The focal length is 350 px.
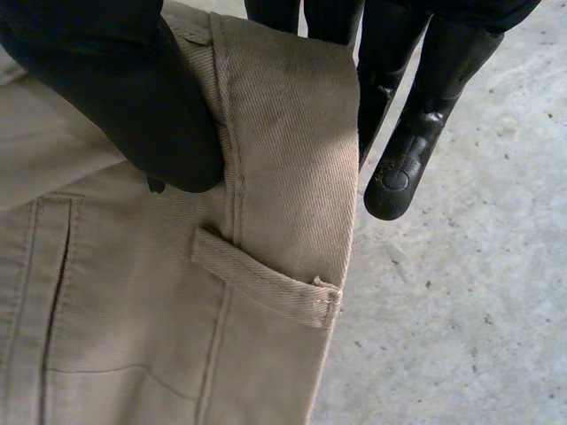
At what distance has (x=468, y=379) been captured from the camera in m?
0.543

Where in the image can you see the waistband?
[283, 133]

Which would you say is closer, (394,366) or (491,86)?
(394,366)

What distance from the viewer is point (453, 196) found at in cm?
60.5

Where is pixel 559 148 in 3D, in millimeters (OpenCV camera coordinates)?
(503, -111, 623)

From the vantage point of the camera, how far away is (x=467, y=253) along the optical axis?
0.585 m

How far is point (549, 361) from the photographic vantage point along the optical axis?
54.9cm

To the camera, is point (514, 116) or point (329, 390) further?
point (514, 116)

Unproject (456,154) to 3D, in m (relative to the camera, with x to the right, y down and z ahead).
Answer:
(0.315, -0.099, 0.620)

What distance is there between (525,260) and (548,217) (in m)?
0.090

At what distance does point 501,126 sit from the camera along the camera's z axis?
631mm

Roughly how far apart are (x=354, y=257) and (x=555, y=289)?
13.19 inches

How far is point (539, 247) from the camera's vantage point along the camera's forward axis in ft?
1.924

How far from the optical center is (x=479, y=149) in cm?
62.3

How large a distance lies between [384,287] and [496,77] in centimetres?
45.1

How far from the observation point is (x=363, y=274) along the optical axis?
0.577 metres

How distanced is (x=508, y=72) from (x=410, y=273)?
1.413 feet
